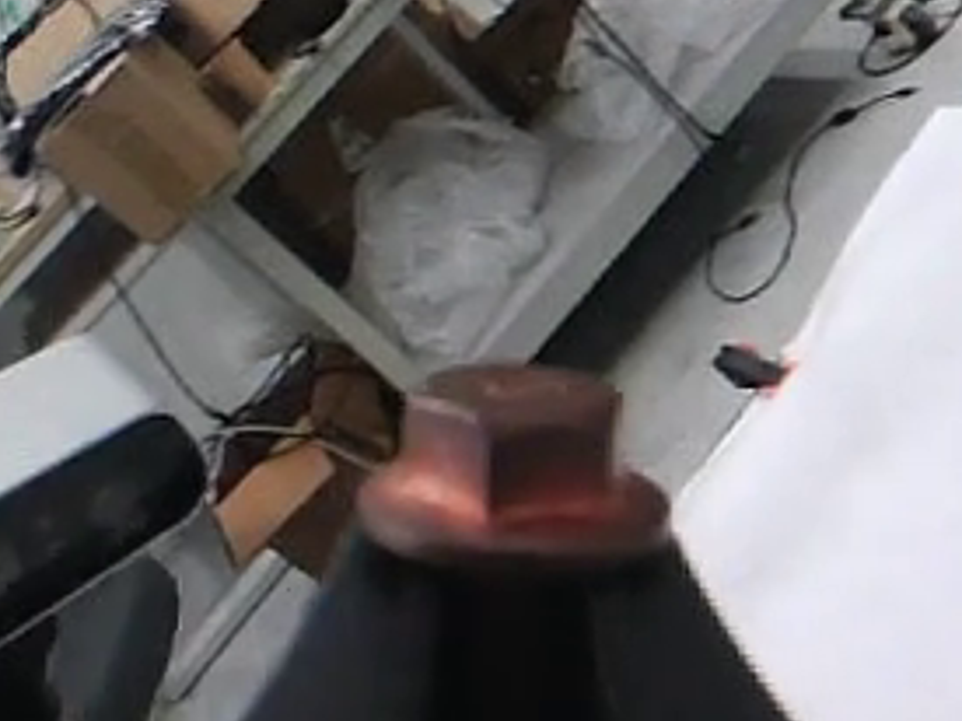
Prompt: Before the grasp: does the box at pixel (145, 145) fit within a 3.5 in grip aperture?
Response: no

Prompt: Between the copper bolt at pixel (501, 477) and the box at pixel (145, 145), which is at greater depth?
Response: box

